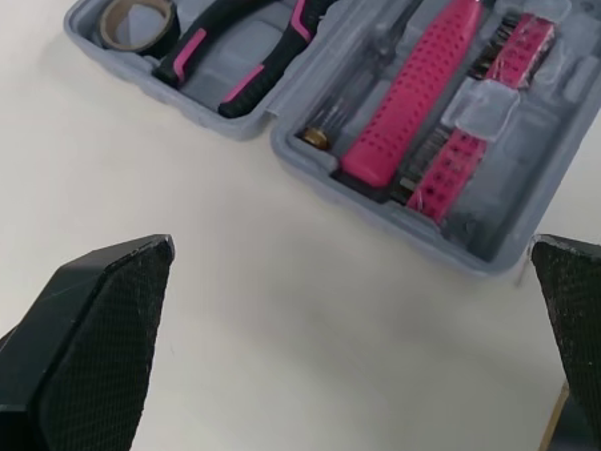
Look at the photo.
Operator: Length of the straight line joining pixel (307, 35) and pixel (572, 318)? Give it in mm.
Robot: 210
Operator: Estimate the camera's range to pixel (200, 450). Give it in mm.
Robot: 211
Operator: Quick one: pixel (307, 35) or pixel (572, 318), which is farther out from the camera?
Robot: pixel (307, 35)
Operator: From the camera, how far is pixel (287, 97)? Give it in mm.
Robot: 248
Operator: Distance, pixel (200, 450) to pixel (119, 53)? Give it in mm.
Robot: 190
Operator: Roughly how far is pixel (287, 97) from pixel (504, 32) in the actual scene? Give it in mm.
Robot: 118
